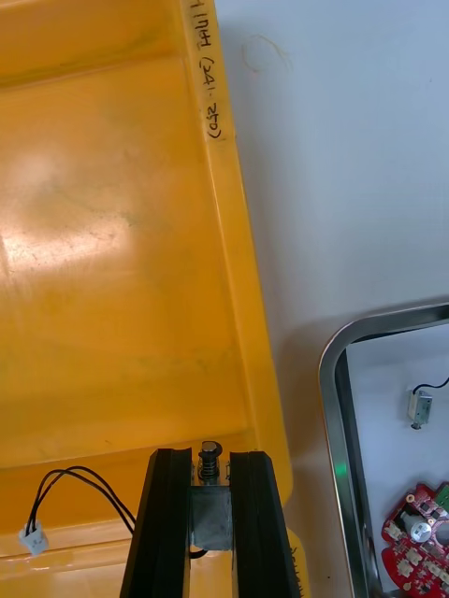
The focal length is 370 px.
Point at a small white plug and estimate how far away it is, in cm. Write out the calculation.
Location: (36, 543)
Opposite edges: (23, 543), (44, 534)
Span in the image = sqrt((44 - 23)^2 + (543 - 534)^2) = 23 px
Actual span ≈ 1.4 cm
Depth = focal length * actual span / span in the image = 370 * 1.4 / 23 = 22.5 cm
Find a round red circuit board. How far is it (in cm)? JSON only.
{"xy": [427, 570], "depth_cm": 27.5}
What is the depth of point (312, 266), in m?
0.258
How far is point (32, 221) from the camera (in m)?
0.255
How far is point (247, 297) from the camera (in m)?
0.194
